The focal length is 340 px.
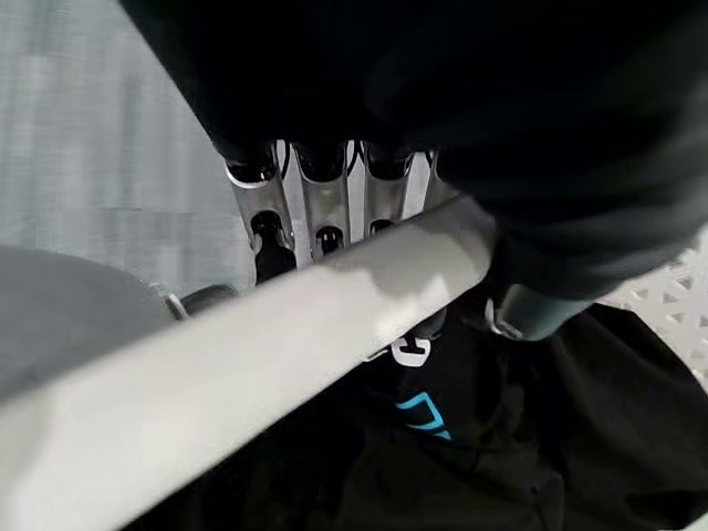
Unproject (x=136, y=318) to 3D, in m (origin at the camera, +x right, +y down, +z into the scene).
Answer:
(-0.043, 0.006, 0.067)

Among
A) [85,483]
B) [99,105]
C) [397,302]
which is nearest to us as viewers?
[85,483]

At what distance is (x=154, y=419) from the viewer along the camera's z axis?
62mm

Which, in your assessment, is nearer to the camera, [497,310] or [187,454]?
[187,454]

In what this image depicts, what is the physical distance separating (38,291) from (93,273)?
0.024 meters

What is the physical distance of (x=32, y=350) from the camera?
0.061m

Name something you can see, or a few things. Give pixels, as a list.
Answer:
- white rim bar (278, 343)

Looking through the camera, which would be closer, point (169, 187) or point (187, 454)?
point (187, 454)

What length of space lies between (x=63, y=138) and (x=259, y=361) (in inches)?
29.48

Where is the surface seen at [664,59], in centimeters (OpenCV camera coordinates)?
(3.5, -2.7, 4.0)

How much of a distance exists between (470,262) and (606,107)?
5.0 centimetres

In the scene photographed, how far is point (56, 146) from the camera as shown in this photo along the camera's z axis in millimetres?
576

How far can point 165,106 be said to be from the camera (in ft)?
2.115

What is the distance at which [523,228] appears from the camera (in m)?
0.069

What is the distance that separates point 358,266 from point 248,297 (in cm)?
2.6

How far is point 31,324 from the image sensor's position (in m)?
0.070

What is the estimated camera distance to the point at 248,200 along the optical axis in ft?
0.417

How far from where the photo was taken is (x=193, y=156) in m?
0.661
